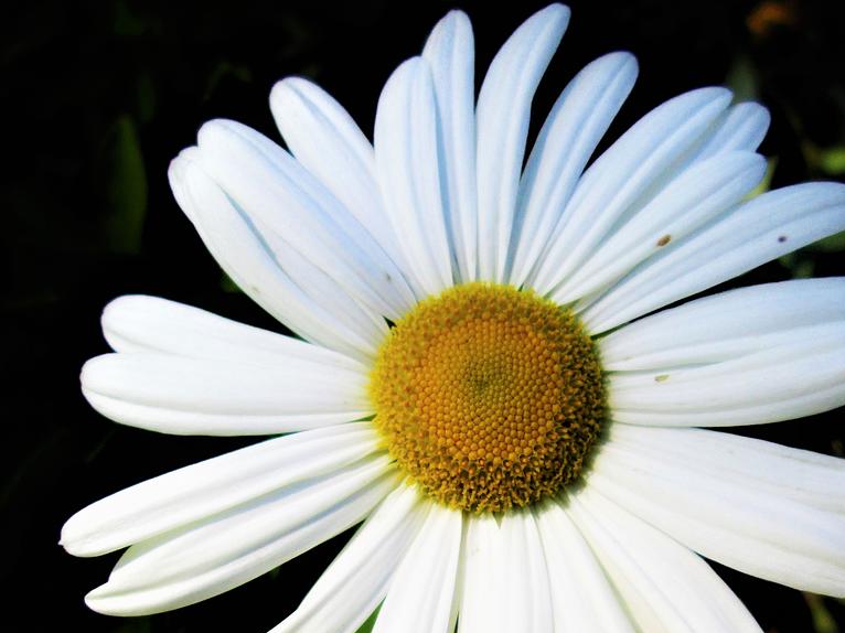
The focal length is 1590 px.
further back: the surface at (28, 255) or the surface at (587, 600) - The surface at (28, 255)
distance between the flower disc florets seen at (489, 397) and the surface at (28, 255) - 53 mm
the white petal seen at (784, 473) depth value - 129 mm
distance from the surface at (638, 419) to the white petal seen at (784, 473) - 15 mm
